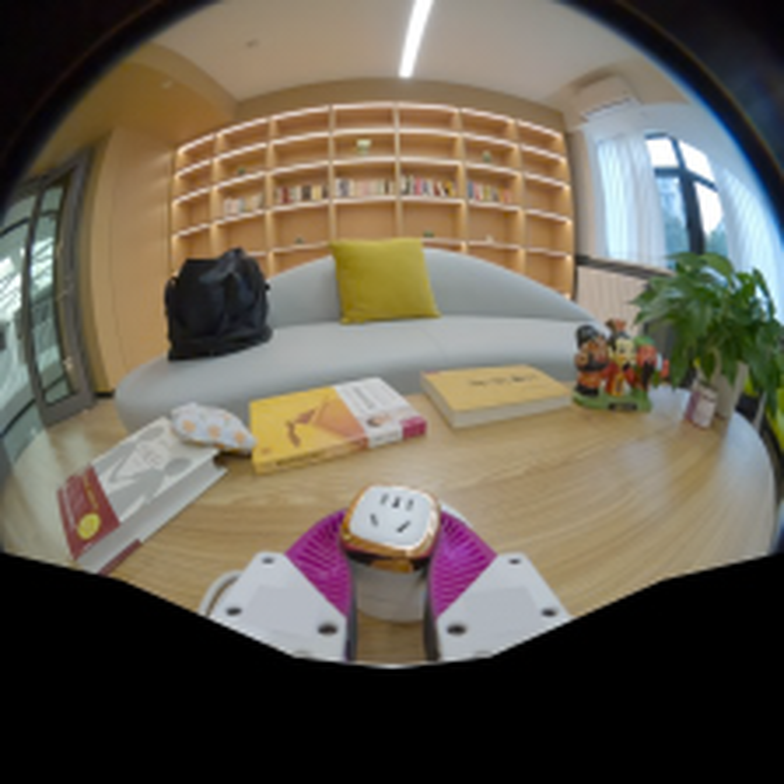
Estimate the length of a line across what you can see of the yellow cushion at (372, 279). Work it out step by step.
Actual size ~ 37.3 cm
Edge pixels: (336, 282), (427, 275)
Apparent size = sqrt((427 - 336)**2 + (282 - 275)**2) = 91 px
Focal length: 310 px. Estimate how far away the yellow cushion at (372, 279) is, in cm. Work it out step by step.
Distance from the camera = focal length * actual size / apparent size = 310 * 37.3 / 91 = 127.1 cm
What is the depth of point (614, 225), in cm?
210.4
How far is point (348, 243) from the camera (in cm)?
114.5
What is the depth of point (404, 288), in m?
1.177
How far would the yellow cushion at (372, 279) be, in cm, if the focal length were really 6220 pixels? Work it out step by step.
Distance from the camera = focal length * actual size / apparent size = 6220 * 37.3 / 91 = 2549.5 cm
